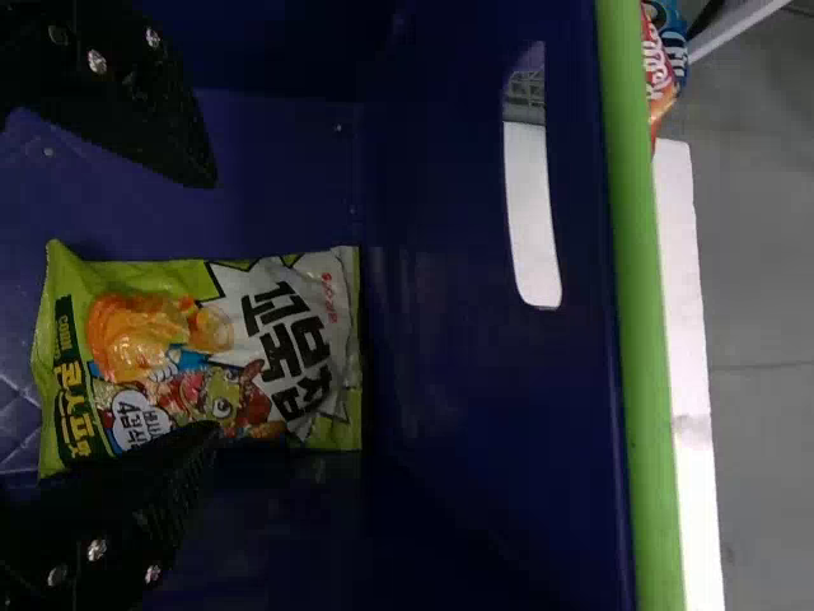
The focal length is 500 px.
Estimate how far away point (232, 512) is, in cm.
28.9
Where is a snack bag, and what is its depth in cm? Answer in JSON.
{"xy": [210, 358], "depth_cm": 36.3}
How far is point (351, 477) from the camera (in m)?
0.351
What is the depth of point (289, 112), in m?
0.440
